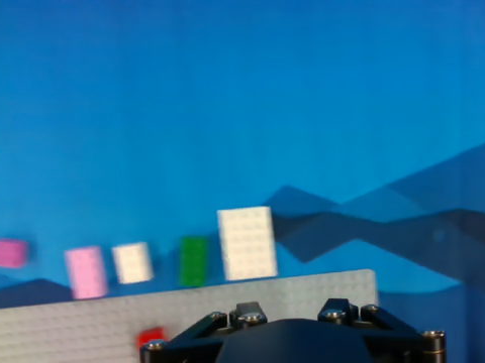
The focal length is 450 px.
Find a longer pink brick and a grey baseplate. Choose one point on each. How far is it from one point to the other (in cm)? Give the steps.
Longer pink brick: pixel (85, 265), depth ~ 29.6 cm
Grey baseplate: pixel (76, 332), depth ~ 30.8 cm
Gap across the image ~ 4.8 cm
Depth gap = 30.8 - 29.6 = 1.2 cm
Total distance = sqrt(gap across the image**2 + depth gap**2) = sqrt(4.8**2 + 1.2**2) = 4.9 cm
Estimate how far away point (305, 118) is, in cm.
30.0
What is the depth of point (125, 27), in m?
0.289
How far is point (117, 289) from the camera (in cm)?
30.8
